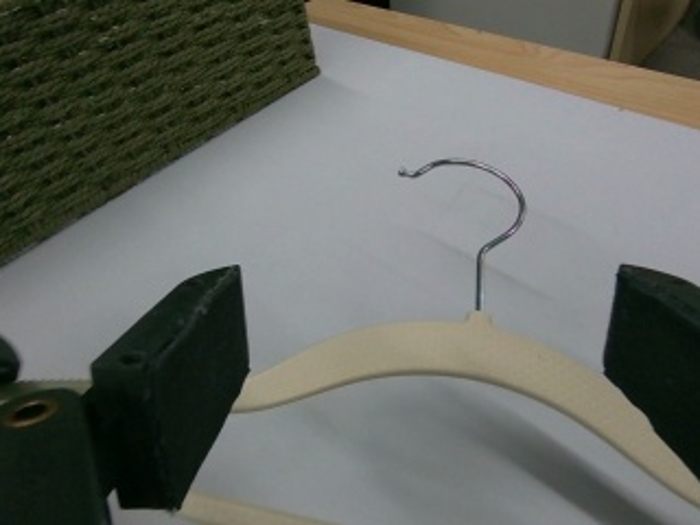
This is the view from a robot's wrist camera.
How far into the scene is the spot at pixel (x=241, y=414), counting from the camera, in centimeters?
About 20.0 centimeters from the camera.
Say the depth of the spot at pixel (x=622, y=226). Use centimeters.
Roughly 23.1 centimeters.
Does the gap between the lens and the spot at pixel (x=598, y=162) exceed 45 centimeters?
no
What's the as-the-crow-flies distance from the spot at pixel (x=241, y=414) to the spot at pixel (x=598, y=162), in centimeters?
About 23.2 centimeters.
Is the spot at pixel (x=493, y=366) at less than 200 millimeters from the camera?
yes
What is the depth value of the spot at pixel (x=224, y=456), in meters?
Roughly 0.190 meters from the viewpoint.
